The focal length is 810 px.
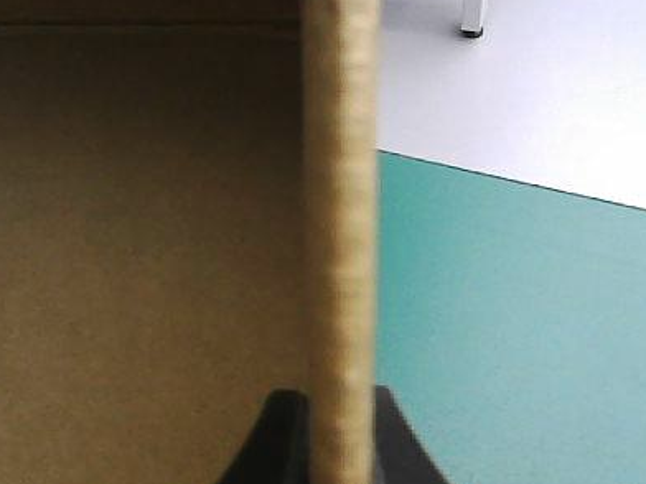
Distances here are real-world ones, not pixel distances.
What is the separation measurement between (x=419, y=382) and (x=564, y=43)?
6.515 feet

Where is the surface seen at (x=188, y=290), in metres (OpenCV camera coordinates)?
(-0.032, 0.011, 0.192)

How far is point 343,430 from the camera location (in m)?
0.076

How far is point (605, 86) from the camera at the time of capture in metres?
2.140

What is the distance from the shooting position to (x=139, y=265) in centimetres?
19.3

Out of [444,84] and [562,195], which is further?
[444,84]

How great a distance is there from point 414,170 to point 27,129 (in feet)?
1.520

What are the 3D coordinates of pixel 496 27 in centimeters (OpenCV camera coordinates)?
(50.8, -63.0, 238.4)

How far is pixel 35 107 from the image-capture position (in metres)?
0.198

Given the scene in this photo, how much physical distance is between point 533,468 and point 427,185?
0.773ft

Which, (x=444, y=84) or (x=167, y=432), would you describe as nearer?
(x=167, y=432)

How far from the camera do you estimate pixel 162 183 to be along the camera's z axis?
195 millimetres

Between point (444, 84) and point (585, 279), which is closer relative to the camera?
point (585, 279)

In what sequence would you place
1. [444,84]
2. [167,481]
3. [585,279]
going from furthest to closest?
[444,84] > [585,279] > [167,481]

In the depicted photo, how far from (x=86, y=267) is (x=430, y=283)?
396 mm

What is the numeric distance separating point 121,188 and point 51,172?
0.017 meters

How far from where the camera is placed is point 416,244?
0.591 meters

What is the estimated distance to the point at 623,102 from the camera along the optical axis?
6.835 feet

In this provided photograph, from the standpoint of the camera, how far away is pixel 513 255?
57.7 cm

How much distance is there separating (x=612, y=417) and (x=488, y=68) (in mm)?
1888

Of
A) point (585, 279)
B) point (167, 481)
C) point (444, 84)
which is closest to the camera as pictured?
point (167, 481)

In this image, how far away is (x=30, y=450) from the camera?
191mm

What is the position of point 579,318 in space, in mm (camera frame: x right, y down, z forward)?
(169, 50, 539)
